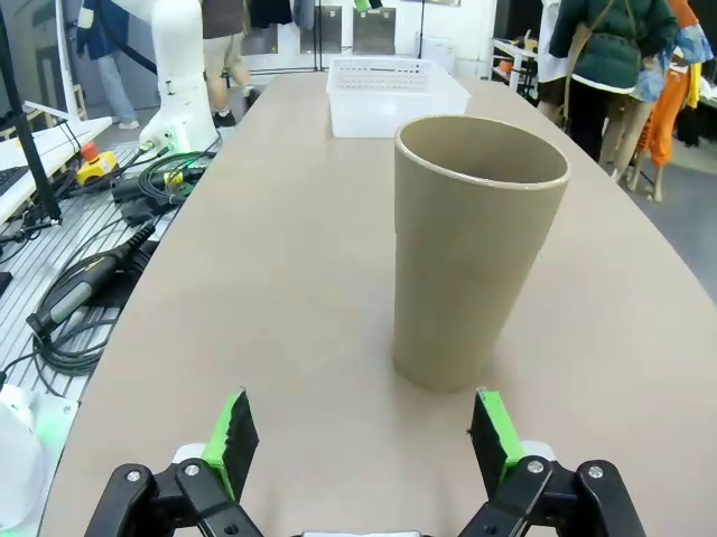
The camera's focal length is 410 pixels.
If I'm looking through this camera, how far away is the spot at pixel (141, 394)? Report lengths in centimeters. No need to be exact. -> about 25 cm
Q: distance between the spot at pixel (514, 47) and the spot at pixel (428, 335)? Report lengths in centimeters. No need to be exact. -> about 316 cm
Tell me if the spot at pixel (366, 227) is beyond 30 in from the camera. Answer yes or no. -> no
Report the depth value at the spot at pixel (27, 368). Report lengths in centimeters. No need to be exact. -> about 41 cm
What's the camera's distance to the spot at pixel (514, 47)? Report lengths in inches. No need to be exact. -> about 101 in
